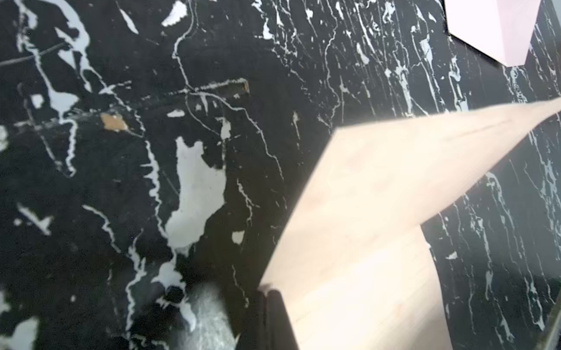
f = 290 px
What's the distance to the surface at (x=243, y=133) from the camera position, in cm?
13.3
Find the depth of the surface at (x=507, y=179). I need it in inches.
11.0
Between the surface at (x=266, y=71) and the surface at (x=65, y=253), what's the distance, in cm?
10.8
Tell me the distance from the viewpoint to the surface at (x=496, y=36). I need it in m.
0.302
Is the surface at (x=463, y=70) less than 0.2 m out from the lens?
no
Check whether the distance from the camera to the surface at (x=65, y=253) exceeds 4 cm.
yes
